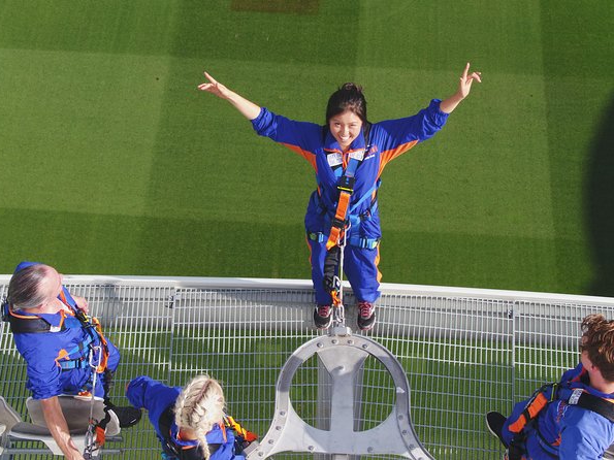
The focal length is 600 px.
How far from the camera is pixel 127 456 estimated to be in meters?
3.46

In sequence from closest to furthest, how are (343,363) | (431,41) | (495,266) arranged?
1. (343,363)
2. (495,266)
3. (431,41)

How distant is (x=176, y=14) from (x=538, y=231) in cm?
417

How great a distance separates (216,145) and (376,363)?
2.74 metres

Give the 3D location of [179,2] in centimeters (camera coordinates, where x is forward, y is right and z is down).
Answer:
(626, -135, -239)

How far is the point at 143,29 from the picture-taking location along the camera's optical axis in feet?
20.1

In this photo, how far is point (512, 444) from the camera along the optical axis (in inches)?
120

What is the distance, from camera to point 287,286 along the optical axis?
3749mm

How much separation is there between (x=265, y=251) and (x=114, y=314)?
5.62 feet

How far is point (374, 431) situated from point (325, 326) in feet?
2.60

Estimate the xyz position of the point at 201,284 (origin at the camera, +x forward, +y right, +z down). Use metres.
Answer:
(3.72, -0.66, 0.34)

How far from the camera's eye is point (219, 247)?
5.19 meters

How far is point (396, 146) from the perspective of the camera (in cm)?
334

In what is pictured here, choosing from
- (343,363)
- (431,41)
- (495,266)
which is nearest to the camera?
(343,363)

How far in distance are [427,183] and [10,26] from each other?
455 cm

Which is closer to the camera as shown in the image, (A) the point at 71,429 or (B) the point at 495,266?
(A) the point at 71,429

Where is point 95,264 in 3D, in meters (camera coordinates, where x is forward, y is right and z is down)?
(5.13, -1.83, 0.30)

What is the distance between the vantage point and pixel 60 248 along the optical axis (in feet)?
17.0

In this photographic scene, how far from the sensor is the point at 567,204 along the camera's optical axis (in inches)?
210

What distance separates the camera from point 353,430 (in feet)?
9.96

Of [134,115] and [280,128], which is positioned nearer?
[280,128]

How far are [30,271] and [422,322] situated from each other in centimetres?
224
